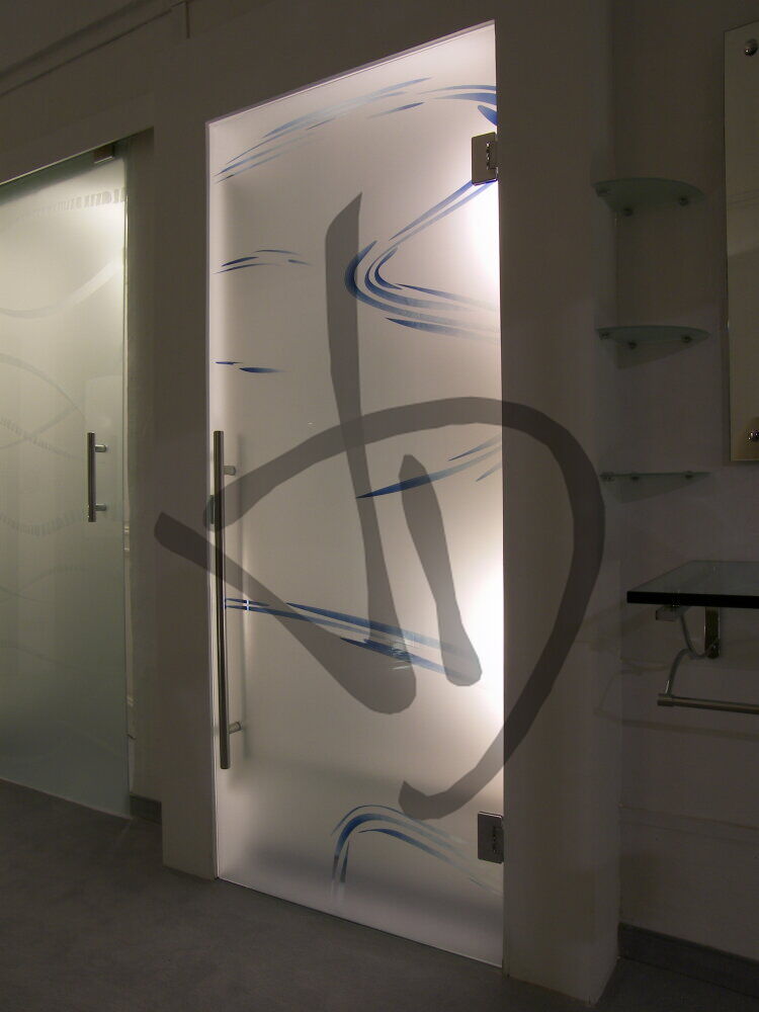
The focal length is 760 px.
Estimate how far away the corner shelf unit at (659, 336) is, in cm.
155.7
